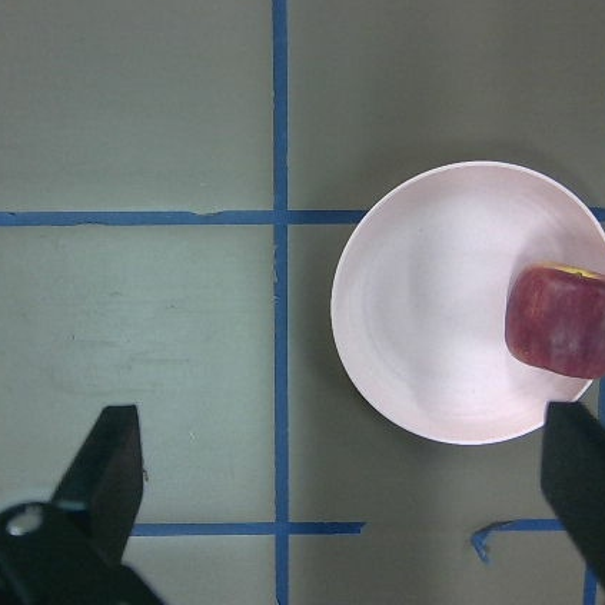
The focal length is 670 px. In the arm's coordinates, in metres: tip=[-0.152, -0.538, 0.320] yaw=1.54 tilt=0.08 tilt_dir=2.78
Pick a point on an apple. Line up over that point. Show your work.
Apple: pixel (568, 312)
Going straight down, the gripper lands at: (306, 258)
Gap right in the image ≈ 0.157 m
Gap up in the image ≈ -0.027 m
Image right, in the arm's axes = (cos(yaw), sin(yaw)) = (cos(1.54), sin(1.54)) = (0.031, 1.000)
Image up, in the arm's axes = (-sin(yaw), cos(yaw)) = (-1.000, 0.031)
Move = gap right * image right + gap up * image up = 0.157 * (0.031, 1.000) + (-0.027) * (-1.000, 0.031) = (0.032, 0.156) m
New position = tip + move = (-0.152, -0.538) + (0.032, 0.156) = (-0.120, -0.382) m
Distance to move = sqrt(0.032^2 + 0.156^2) = 0.159 m
Lined up to begin with (within 0.02 m)? 0.159 >= 0.02, so no
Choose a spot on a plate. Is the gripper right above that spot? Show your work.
Plate: pixel (431, 262)
Going straight down, the gripper lands at: (306, 258)
Gap right in the image ≈ 0.087 m
Gap up in the image ≈ -0.004 m
Image right, in the arm's axes = (cos(yaw), sin(yaw)) = (cos(1.54), sin(1.54)) = (0.031, 1.000)
Image up, in the arm's axes = (-sin(yaw), cos(yaw)) = (-1.000, 0.031)
Move = gap right * image right + gap up * image up = 0.087 * (0.031, 1.000) + (-0.004) * (-1.000, 0.031) = (0.007, 0.087) m
New position = tip + move = (-0.152, -0.538) + (0.007, 0.087) = (-0.145, -0.451) m
Distance to move = sqrt(0.007^2 + 0.087^2) = 0.087 m
Lined up (within 0.02 m)? 0.087 >= 0.02, so no
